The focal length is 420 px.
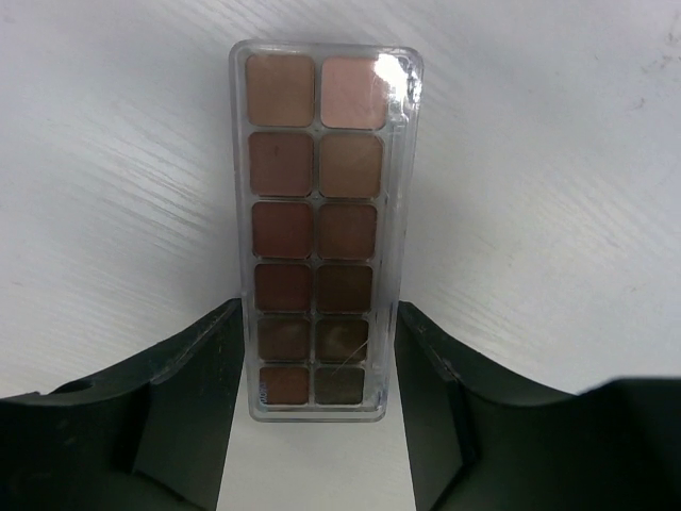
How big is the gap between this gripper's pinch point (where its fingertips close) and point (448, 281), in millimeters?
47

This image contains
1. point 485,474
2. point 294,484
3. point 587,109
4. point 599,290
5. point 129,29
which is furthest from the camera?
point 294,484

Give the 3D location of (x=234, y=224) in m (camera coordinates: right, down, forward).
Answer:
(-0.033, -0.012, 0.135)

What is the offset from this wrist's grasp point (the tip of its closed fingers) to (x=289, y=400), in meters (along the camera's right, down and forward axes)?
(-0.012, 0.035, 0.006)

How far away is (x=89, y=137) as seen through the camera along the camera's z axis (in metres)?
0.12

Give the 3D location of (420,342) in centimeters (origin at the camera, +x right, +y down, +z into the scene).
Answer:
(2.1, 2.0, 10.4)

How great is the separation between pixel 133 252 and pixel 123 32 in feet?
0.21

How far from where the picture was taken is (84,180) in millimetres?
125

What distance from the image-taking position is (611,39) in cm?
12.3

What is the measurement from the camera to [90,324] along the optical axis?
0.475 feet

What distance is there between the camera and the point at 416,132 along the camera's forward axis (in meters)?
0.13

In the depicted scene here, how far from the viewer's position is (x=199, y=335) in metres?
0.11

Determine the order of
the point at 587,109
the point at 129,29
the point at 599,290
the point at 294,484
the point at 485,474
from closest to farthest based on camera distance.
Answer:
the point at 485,474 → the point at 129,29 → the point at 587,109 → the point at 599,290 → the point at 294,484

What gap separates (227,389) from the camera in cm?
12.1

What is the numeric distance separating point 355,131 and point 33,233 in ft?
0.35

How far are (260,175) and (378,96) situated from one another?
41mm

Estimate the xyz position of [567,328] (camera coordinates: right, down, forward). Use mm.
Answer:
(93, 26, 165)

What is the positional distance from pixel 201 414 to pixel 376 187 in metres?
0.08

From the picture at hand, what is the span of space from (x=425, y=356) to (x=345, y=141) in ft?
0.21

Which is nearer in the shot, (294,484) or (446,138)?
(446,138)

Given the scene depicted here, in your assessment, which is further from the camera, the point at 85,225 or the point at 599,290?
the point at 599,290

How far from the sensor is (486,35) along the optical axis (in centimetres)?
12.0

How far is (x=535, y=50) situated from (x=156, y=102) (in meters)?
0.11

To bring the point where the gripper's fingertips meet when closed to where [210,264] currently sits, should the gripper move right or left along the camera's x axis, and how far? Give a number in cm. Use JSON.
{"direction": "left", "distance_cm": 3.7}

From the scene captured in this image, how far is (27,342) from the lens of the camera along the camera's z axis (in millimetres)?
145

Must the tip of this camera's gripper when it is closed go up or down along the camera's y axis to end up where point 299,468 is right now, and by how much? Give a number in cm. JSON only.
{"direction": "down", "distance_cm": 7.4}

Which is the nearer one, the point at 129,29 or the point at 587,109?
the point at 129,29
